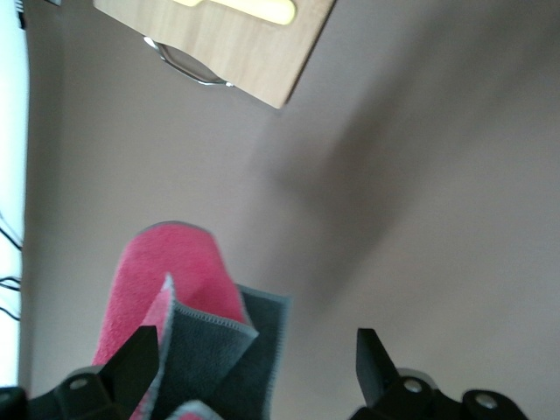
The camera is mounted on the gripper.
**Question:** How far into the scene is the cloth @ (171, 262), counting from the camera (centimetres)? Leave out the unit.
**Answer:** 19.6

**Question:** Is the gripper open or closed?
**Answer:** The gripper is open.

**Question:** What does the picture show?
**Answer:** A pink and dark grey cloth lies on a plain pale surface near two black gripper jaws, with part of a wooden item with a metal handle at the top.

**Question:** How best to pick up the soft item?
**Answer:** Pinch a raised fold

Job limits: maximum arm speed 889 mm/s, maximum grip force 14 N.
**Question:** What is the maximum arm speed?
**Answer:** The maximum arm speed is 889 mm/s.

